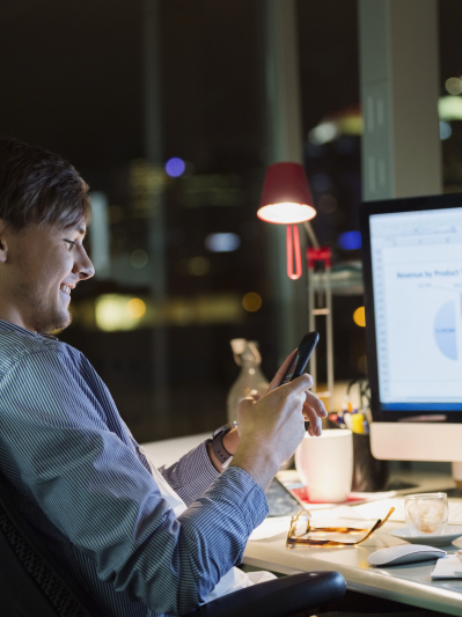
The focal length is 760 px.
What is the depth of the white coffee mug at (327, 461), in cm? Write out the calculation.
Edge pixels: (323, 429), (323, 502)
Physical size ~ 15.0 cm
Apparent size = 502 - 429 = 73 px
Depth = focal length * physical size / apparent size = 760 * 15.0 / 73 = 156.2 cm
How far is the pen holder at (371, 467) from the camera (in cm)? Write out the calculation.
Edge pixels: (368, 434), (367, 491)
Physical size ~ 12.4 cm
Apparent size = sqrt((368 - 367)**2 + (491 - 434)**2) = 57 px
Depth = focal length * physical size / apparent size = 760 * 12.4 / 57 = 165.3 cm
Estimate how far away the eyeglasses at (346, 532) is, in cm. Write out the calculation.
Edge pixels: (290, 523), (389, 519)
Physical size ~ 16.5 cm
Apparent size = sqrt((389 - 290)**2 + (523 - 519)**2) = 99 px
Depth = focal length * physical size / apparent size = 760 * 16.5 / 99 = 126.7 cm
